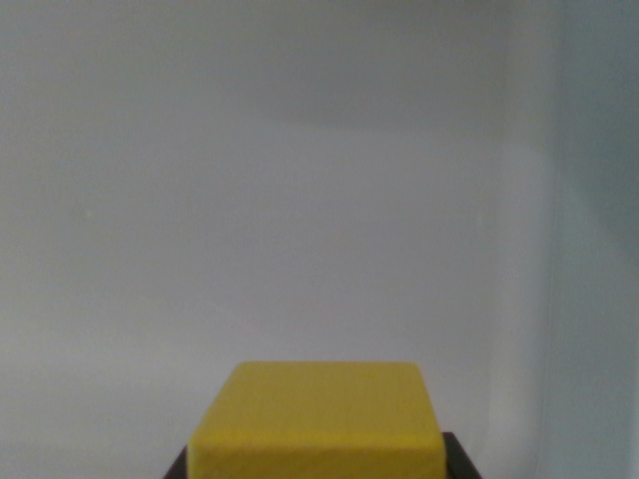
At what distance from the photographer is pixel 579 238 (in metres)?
0.33

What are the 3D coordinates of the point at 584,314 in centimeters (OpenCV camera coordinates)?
(14.4, 3.8, 34.0)

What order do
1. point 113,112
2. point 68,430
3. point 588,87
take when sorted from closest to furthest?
point 588,87, point 113,112, point 68,430

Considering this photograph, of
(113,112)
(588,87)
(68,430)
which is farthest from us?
(68,430)

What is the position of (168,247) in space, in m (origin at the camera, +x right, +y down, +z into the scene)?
(-0.091, 0.001, 0.358)

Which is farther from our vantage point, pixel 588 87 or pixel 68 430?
pixel 68 430

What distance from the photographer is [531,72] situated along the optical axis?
0.33 meters

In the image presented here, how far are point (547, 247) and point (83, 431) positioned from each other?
0.30 m

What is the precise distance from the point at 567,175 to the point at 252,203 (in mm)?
174

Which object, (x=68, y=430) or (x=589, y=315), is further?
(x=68, y=430)

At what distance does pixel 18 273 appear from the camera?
0.37 m

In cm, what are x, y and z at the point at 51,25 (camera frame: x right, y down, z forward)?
(-15.3, -12.4, 34.5)

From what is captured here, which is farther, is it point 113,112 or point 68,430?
point 68,430

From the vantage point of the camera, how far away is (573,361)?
1.129 ft

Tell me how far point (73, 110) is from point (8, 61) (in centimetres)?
4.6

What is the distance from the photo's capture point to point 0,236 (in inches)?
14.41

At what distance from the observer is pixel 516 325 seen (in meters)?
0.34

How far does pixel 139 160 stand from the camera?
1.154ft

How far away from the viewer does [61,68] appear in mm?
348

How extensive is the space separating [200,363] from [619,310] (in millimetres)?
240

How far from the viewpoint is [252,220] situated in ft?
1.15

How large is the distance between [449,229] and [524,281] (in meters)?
0.05

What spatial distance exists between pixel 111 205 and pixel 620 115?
0.28 meters
